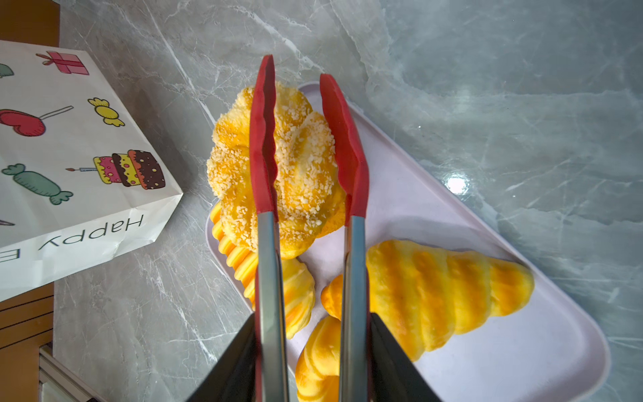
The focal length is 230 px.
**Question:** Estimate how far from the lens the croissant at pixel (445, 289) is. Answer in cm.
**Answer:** 15.0 centimetres

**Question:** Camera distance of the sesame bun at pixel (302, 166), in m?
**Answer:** 0.148 metres

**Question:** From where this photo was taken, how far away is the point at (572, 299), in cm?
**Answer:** 14.8 centimetres

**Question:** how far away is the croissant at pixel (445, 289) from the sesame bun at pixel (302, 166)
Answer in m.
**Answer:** 0.122 metres

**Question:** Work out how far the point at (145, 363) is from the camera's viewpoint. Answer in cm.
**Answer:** 35.1 centimetres

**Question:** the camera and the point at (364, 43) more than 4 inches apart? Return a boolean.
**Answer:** True

